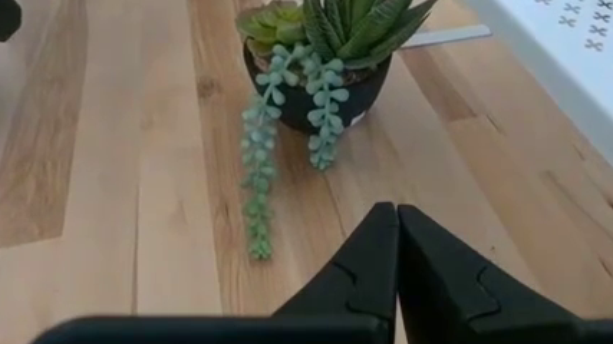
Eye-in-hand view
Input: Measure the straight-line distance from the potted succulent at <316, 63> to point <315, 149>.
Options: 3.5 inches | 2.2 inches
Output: 2.2 inches
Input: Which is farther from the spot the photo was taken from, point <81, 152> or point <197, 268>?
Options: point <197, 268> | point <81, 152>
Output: point <81, 152>
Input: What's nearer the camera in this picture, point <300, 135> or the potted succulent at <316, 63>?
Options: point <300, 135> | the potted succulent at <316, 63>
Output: the potted succulent at <316, 63>
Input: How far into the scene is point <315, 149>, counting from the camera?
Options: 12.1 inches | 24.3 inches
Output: 12.1 inches
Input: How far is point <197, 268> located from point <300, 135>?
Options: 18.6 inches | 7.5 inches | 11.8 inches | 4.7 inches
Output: 4.7 inches
